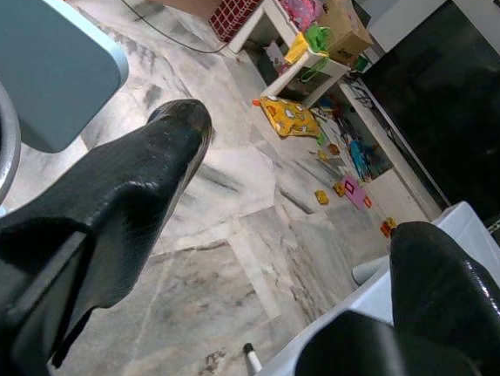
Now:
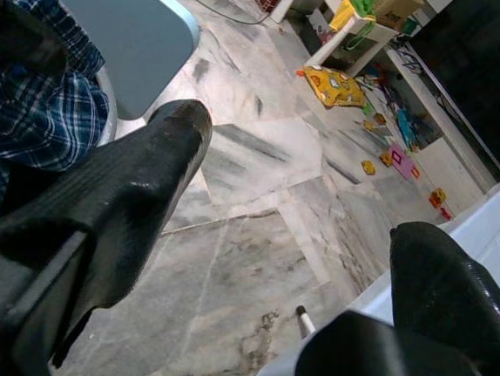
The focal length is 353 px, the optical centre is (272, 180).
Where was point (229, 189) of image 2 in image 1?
[176, 220]
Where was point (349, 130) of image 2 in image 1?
[303, 160]
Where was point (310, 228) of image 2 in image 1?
[261, 259]
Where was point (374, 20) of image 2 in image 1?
[327, 56]
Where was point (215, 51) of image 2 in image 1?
[169, 78]
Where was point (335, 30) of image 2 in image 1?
[291, 63]
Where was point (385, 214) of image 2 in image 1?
[338, 244]
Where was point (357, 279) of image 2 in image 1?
[308, 312]
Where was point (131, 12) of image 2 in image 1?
[51, 40]
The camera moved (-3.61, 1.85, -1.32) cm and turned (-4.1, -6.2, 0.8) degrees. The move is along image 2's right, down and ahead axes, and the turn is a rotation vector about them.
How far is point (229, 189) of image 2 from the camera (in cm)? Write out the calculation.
Match in image 1: (176, 220)
Lens distortion: small
With the camera's turn undone = (176, 220) rotated by (4.1, 6.2, -0.8) degrees = (217, 195)
Parallax in x = 217 - 229 = -12 px
Pixels from centre = 217 - 272 = -55 px
Depth = (focal length · move right - pixels from centre · move ahead) / parallax = (353 · (-3.61) - (-55) · (-1.32)) / (-12) = (-1274.33 - 72.6) / (-12) = -1346.93 / (-12) = 112.2 cm
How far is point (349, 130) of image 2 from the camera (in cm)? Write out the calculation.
Match in image 1: (303, 160)
Lens distortion: small
With the camera's turn undone = (303, 160) rotated by (4.1, 6.2, -0.8) degrees = (342, 133)
Parallax in x = 342 - 349 = -7 px, too small to triangulate
Depth ≈ 171.5 cm
